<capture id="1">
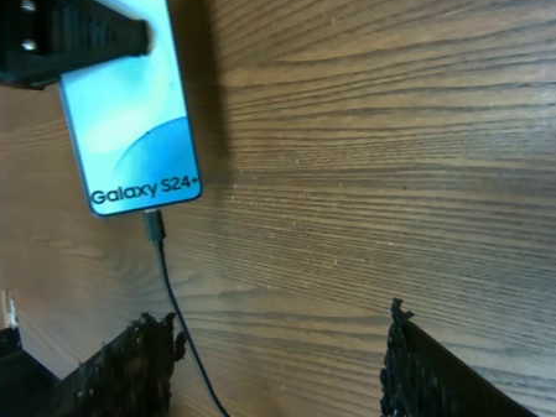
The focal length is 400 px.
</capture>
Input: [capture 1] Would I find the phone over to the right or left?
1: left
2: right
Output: 1
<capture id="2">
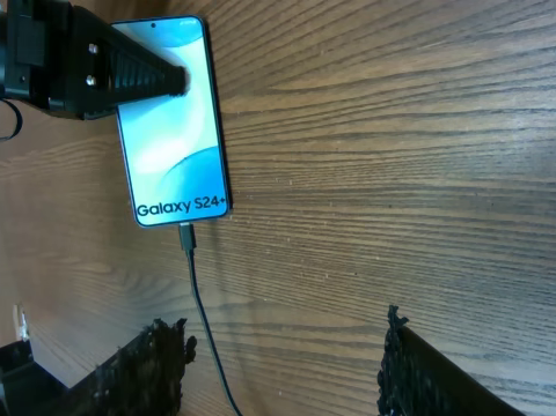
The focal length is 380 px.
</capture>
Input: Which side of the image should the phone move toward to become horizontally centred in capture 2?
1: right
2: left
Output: 1
